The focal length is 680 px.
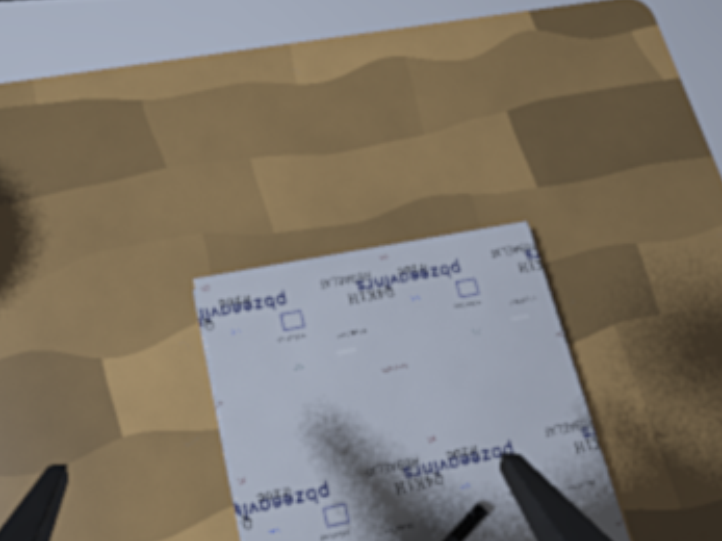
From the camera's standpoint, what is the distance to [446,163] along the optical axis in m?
0.335

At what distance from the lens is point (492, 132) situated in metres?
0.345

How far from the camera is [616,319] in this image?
0.333 metres

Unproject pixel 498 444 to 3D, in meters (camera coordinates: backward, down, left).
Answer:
(-0.283, 0.069, -0.053)

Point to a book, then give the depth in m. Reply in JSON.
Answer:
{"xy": [379, 477], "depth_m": 0.268}

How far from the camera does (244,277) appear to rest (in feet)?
0.904

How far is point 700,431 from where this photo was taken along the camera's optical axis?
0.328 metres

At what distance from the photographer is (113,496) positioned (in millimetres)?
257

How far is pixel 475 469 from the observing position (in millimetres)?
278

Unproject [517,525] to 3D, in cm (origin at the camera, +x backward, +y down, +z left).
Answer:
(-27.6, 9.9, -5.9)

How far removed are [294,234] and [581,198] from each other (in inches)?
5.53

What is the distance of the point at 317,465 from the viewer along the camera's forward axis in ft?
0.862
